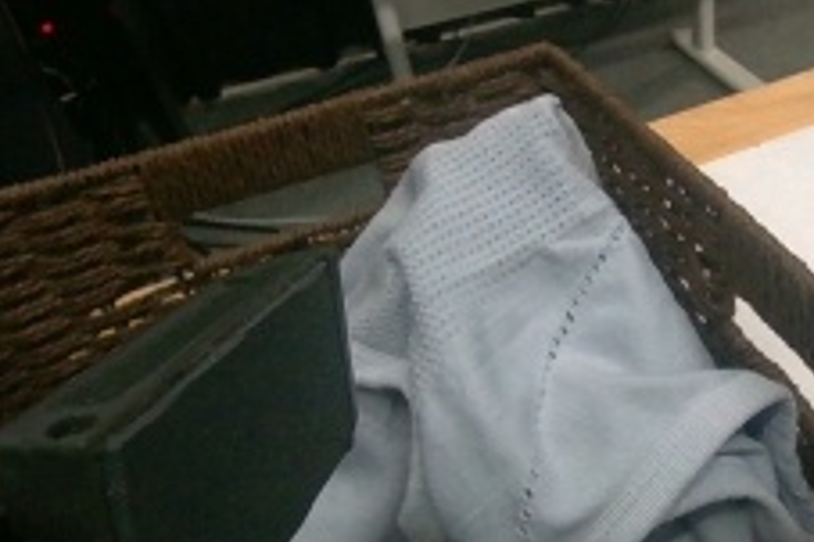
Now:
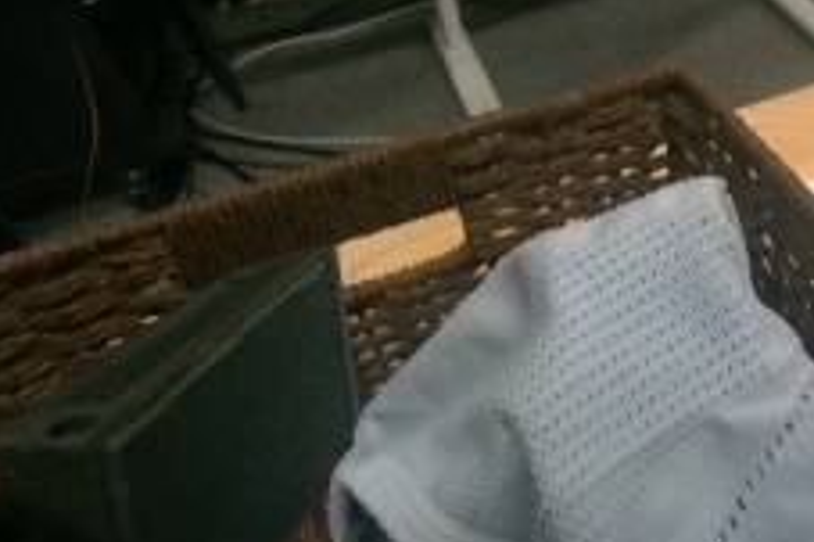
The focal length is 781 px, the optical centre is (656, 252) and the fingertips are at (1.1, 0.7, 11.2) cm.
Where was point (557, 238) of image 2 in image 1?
[436, 146]
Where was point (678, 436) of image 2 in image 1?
[517, 262]
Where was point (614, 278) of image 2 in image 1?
[472, 158]
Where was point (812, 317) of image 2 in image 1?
[643, 212]
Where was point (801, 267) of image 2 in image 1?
[636, 178]
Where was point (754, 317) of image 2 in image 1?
[573, 179]
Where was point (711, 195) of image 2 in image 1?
[544, 102]
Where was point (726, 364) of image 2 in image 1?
[552, 211]
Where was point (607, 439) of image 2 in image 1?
[462, 260]
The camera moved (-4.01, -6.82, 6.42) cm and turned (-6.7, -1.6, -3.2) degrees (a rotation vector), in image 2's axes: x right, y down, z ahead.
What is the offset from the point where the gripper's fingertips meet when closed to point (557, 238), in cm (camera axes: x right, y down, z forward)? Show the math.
In image 1: (436, 146)
Lens distortion: small
With the camera's turn undone = (436, 146) rotated by (6.7, 1.6, 3.2) degrees = (463, 40)
Parallax in y = 40 - 238 = -198 px
Pixels from centre = 40 - 252 = -212 px
Depth = (focal length * move down - pixels from centre * move ahead) / parallax = (781 * (-6.82) - (-212) * 6.42) / (-198) = (-5326.42 - (-1361.04)) / (-198) = -3965.38 / (-198) = 20.0 cm
Right of the camera = (x - centre x) * depth / focal length = (557 - 656) * 20.0 / 781 = -2.5 cm
Down from the camera = (y - centre y) * depth / focal length = (238 - 252) * 20.0 / 781 = -0.4 cm
Offset = (right, down, depth) - fingertips = (-2.5, -0.4, 20.0) - (1.1, 0.7, 11.2) = (-3.6, -1.1, 8.8) cm
Would the fingertips close on that exact spot? no
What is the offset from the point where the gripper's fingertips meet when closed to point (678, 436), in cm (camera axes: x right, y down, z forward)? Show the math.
In image 1: (517, 262)
Lens distortion: small
With the camera's turn undone = (517, 262) rotated by (6.7, 1.6, 3.2) degrees = (541, 163)
Parallax in y = 163 - 436 = -273 px
Pixels from centre = 163 - 252 = -89 px
Depth = (focal length * move down - pixels from centre * move ahead) / parallax = (781 * (-6.82) - (-89) * 6.42) / (-273) = (-5326.42 - (-571.38)) / (-273) = -4755.04 / (-273) = 17.4 cm
Right of the camera = (x - centre x) * depth / focal length = (678 - 656) * 17.4 / 781 = 0.5 cm
Down from the camera = (y - centre y) * depth / focal length = (436 - 252) * 17.4 / 781 = 4.1 cm
Offset = (right, down, depth) - fingertips = (0.5, 4.1, 17.4) - (1.1, 0.7, 11.2) = (-0.6, 3.4, 6.2) cm
Would the fingertips close on that exact spot? no
